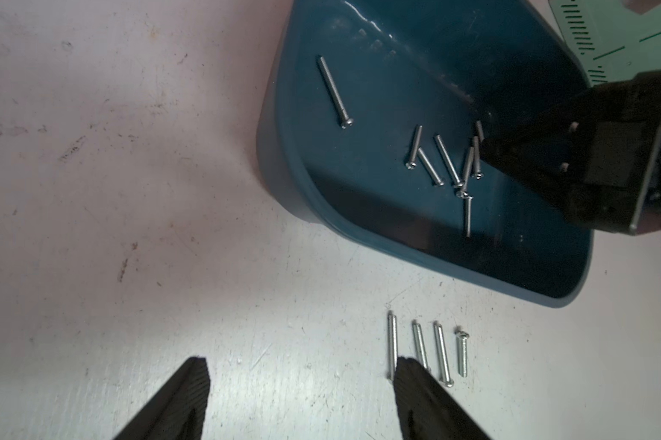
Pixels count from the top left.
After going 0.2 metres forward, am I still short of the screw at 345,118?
nope
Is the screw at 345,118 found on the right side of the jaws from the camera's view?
yep
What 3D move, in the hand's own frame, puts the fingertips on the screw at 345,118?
right: 0.030 metres; up: 0.056 metres; forward: 0.127 metres
